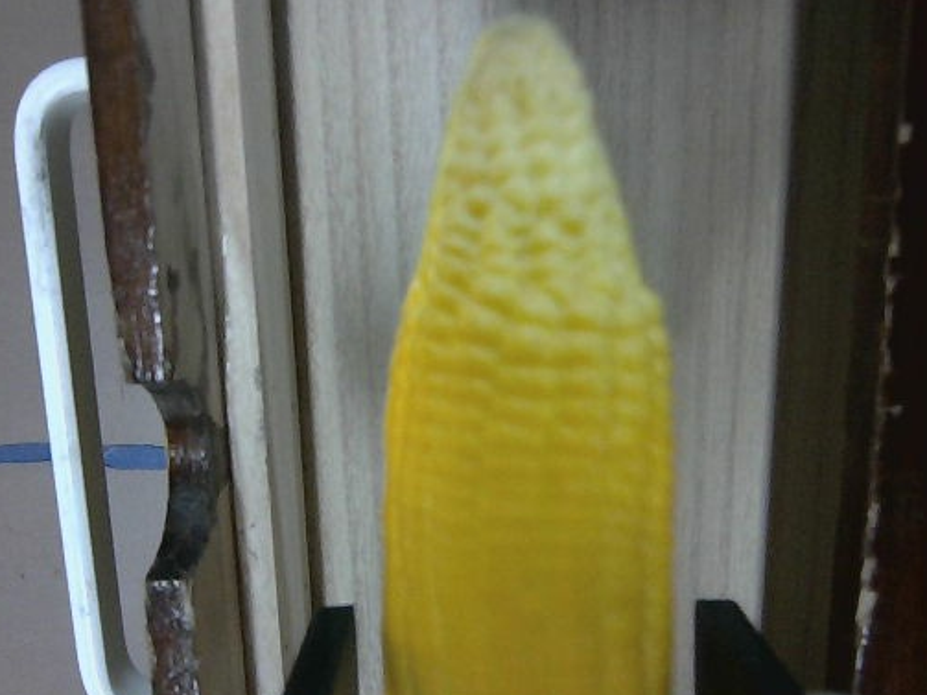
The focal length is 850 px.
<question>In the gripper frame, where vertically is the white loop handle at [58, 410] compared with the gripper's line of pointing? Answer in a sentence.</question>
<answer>Offset is 0.036 m up.</answer>
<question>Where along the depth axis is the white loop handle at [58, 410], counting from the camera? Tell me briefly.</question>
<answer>Depth: 0.202 m.</answer>
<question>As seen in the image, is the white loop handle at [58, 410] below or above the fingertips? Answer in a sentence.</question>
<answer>In the image, the white loop handle at [58, 410] is above the fingertips.</answer>
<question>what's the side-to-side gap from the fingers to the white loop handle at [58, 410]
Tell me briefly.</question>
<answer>0.107 m left, roughly.</answer>
